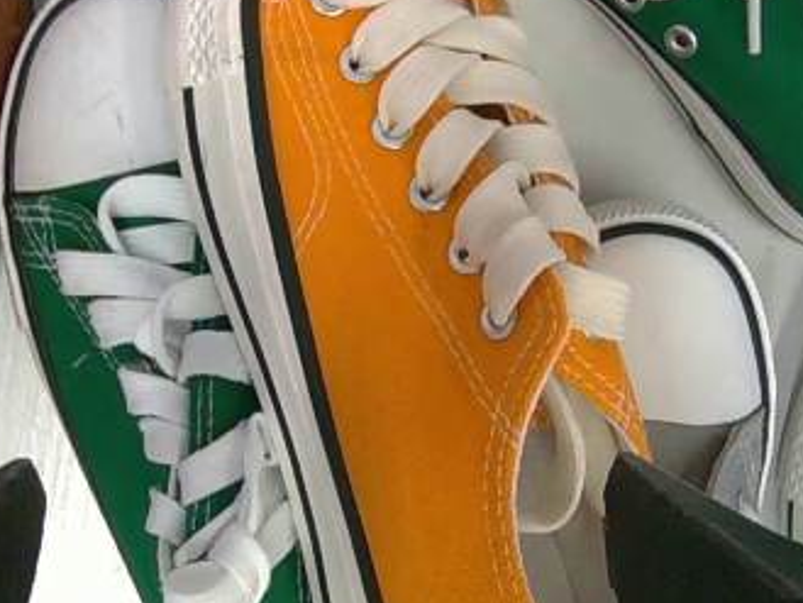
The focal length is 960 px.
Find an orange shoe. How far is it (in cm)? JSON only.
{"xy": [396, 230], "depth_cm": 20.9}
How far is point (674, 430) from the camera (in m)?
0.245
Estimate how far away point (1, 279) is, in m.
0.283
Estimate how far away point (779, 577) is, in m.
0.093
